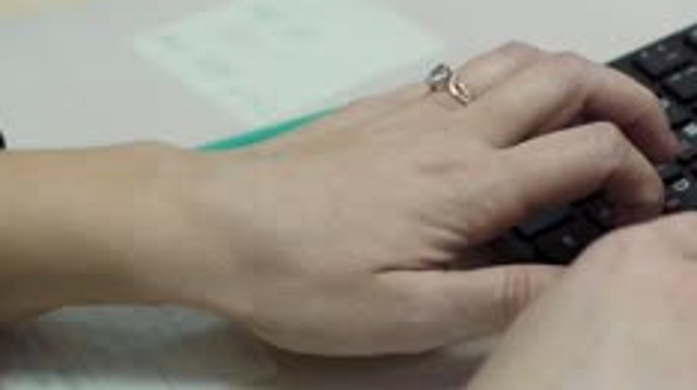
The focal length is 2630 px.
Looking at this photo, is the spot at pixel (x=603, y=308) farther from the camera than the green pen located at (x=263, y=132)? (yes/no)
no
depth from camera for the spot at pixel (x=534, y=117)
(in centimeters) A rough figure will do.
87 cm
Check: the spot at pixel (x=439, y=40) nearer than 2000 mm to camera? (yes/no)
yes
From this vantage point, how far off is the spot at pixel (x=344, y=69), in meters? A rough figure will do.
0.98 m
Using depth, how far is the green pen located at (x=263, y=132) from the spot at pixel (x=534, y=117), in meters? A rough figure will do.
0.12 m
